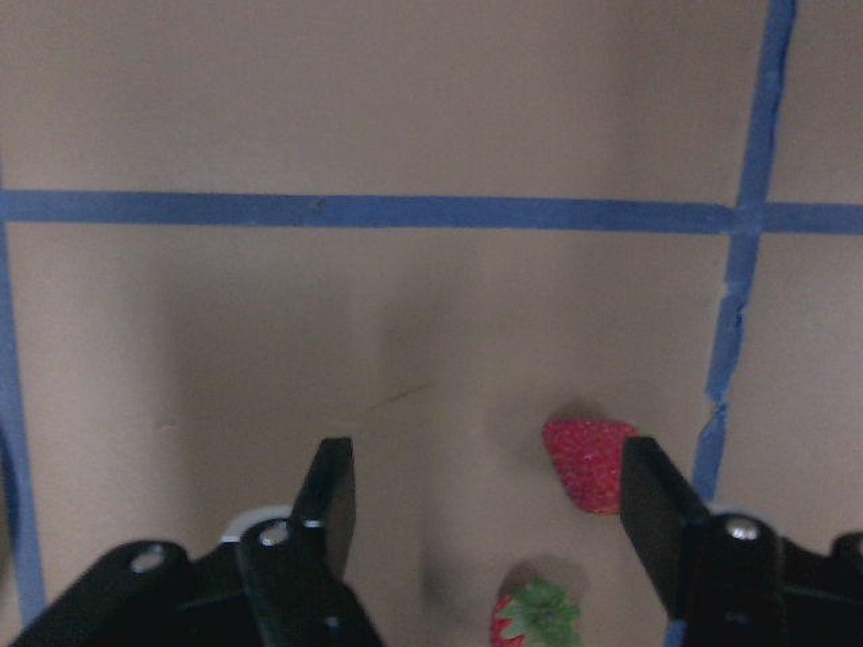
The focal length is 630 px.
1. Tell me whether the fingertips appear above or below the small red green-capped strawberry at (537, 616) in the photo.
above
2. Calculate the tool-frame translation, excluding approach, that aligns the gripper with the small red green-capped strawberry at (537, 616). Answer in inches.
right 0.8 in, down 2.9 in
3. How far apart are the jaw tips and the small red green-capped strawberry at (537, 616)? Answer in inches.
3.4 in
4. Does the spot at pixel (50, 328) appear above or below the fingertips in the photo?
above
